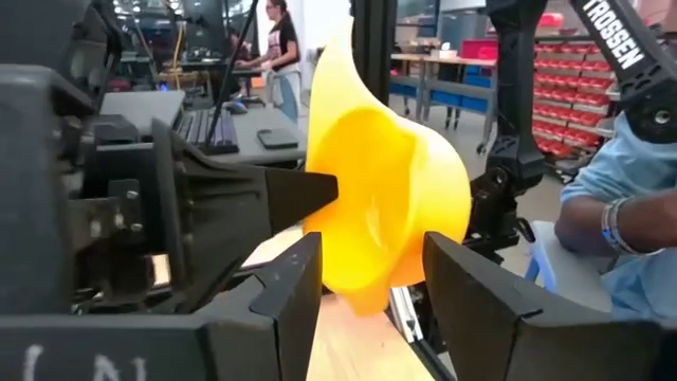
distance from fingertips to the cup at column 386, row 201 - 3.2 cm
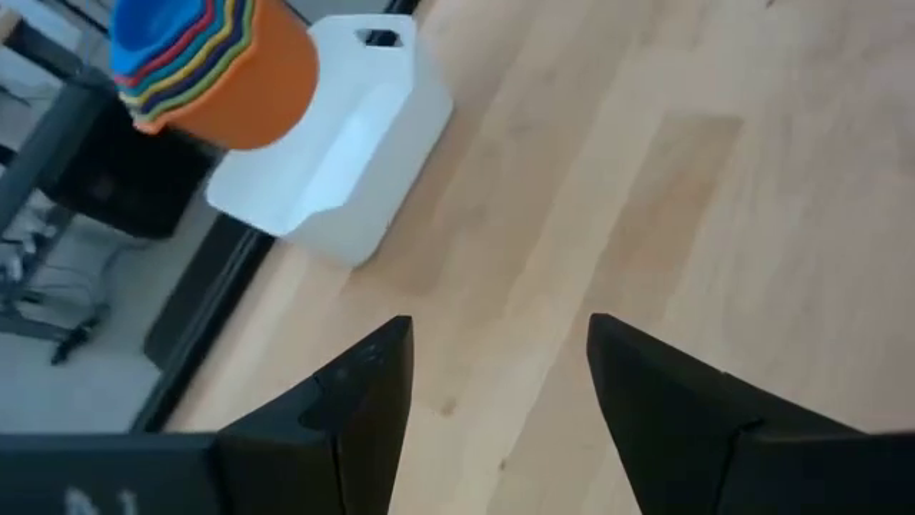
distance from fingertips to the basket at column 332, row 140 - 40.7 cm
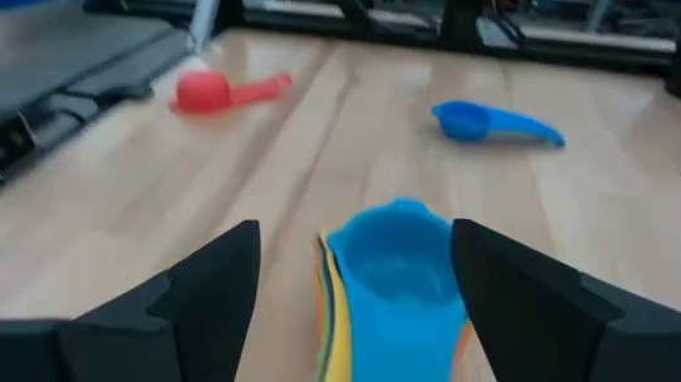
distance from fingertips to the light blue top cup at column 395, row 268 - 11.7 cm
